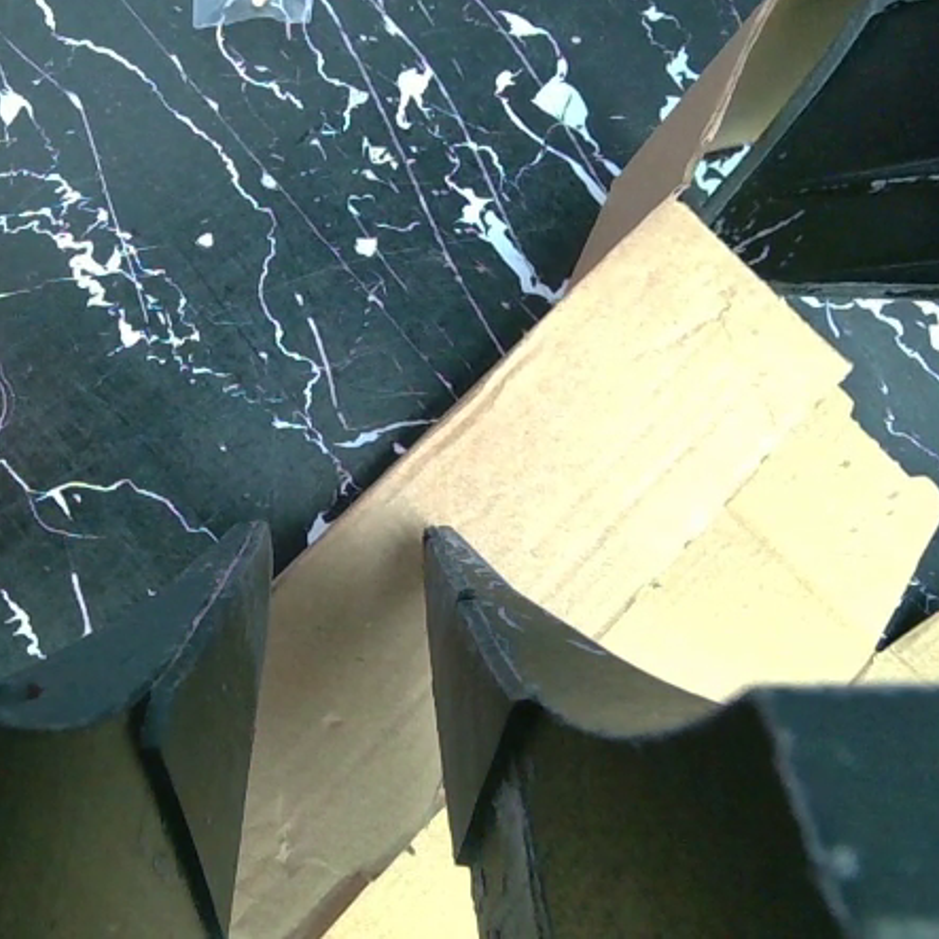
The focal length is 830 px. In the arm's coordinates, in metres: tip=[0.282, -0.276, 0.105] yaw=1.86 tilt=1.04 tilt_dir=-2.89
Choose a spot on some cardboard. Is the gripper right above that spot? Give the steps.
Cardboard: pixel (645, 467)
Spot straight below the gripper: (343, 545)
Gap right in the picture ≈ 0.057 m
Gap up in the picture ≈ 0.015 m
Picture right, in the arm's axes = (cos(yaw), sin(yaw)) = (cos(1.86), sin(1.86)) = (-0.285, 0.958)
Picture up, in the arm's axes = (-sin(yaw), cos(yaw)) = (-0.958, -0.285)
Move = gap right * picture right + gap up * picture up = 0.057 * (-0.285, 0.958) + 0.015 * (-0.958, -0.285) = (-0.031, 0.050) m
Target = tip + move = (0.282, -0.276) + (-0.031, 0.050) = (0.251, -0.226) m
Distance to move = sqrt((-0.031)^2 + 0.050^2) = 0.059 m
Lined up (within 0.02 m)? 0.059 >= 0.02, so no
